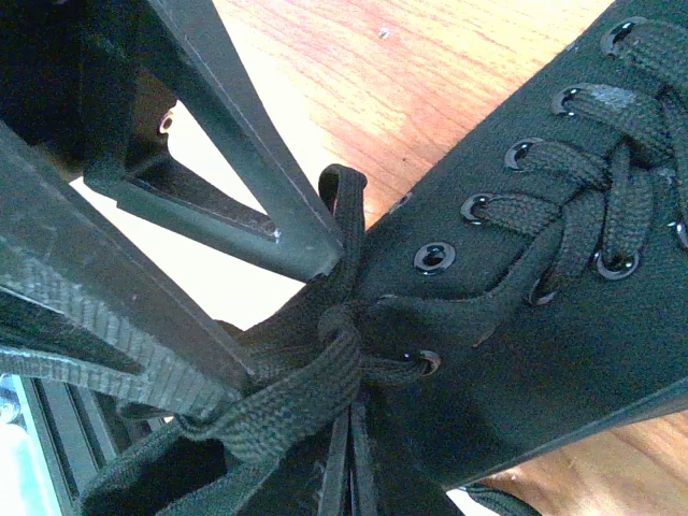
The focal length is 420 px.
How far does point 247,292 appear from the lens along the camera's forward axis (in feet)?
0.633

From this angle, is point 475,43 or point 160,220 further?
point 475,43

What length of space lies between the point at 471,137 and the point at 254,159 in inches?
2.25

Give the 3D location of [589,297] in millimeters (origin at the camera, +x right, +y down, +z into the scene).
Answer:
(51, 8, 87)

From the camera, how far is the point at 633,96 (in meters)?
0.085

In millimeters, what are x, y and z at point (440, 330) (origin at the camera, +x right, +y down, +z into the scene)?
(19, 14, 82)

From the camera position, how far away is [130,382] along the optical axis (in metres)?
0.068

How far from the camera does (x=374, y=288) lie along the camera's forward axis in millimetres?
98

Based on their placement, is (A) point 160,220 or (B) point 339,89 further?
(B) point 339,89

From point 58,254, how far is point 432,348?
6.6 cm

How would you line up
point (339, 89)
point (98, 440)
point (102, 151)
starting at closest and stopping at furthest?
point (102, 151) < point (339, 89) < point (98, 440)

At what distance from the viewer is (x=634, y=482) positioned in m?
0.112

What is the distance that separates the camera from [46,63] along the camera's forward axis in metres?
0.089

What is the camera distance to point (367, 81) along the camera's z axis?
0.586 feet

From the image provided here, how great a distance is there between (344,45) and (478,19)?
60 millimetres

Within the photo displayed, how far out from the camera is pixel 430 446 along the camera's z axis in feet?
0.349

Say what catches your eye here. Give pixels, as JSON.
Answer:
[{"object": "lace crossing", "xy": [344, 321]}]

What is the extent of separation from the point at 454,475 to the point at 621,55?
10.5 cm
